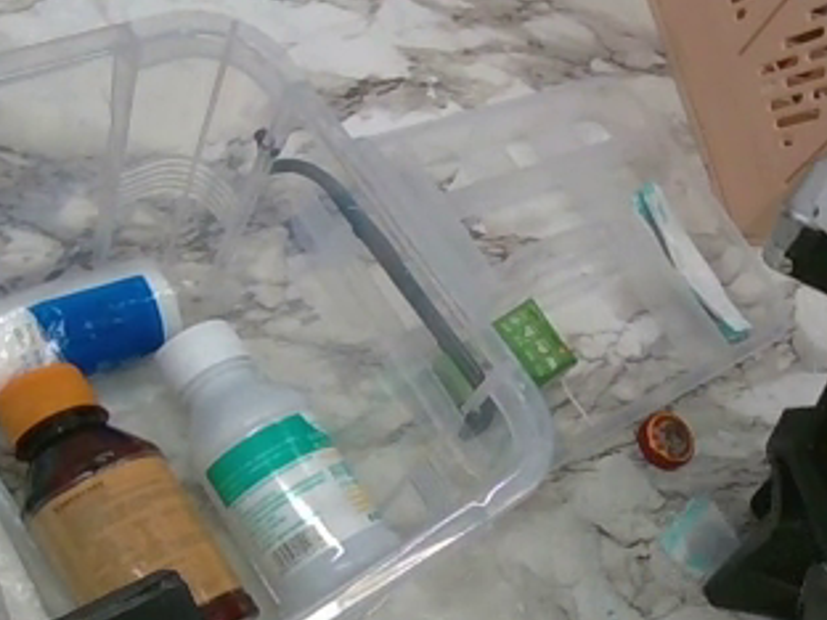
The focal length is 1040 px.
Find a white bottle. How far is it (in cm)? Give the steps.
Location: (300, 512)
Endpoints: (212, 491), (313, 423)
Size in the image = sqrt((313 - 212)**2 + (491 - 423)**2) = 122 px
Real size ~ 3.8 cm
Distance = focal length * real size / size in the image = 1040 * 3.8 / 122 = 32.4 cm
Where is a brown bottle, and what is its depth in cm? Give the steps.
Location: (110, 515)
Endpoints: (46, 556), (170, 473)
Size in the image = sqrt((170 - 46)**2 + (556 - 473)**2) = 149 px
Real size ~ 4.1 cm
Distance = focal length * real size / size in the image = 1040 * 4.1 / 149 = 28.6 cm
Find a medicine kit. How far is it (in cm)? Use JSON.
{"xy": [345, 340], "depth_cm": 41.0}
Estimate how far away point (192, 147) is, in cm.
41.5
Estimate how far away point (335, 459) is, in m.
0.336
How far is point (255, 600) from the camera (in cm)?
33.8
